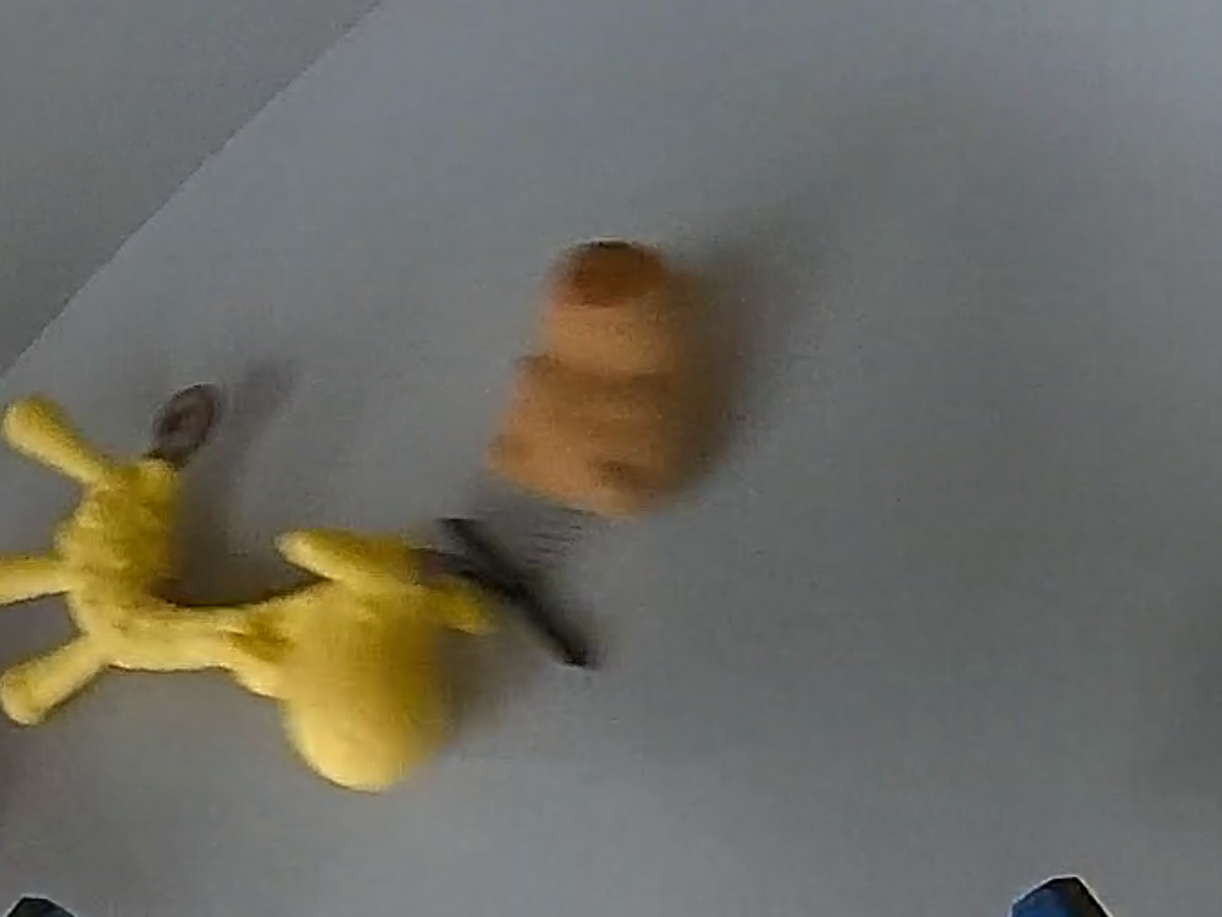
### Find the yellow plush toy at column 346, row 656 in the image. Is the brown toy at column 611, row 410 to the right or left of it?
Right

### Which direction in the image, down or up, should the yellow plush toy at column 346, row 656 be moved toward the brown toy at column 611, row 410?
Up

### Looking at the gripper camera image, is the brown toy at column 611, row 410 narrower than 1 centimeter? Write 1 for yes and 0 for no.
0

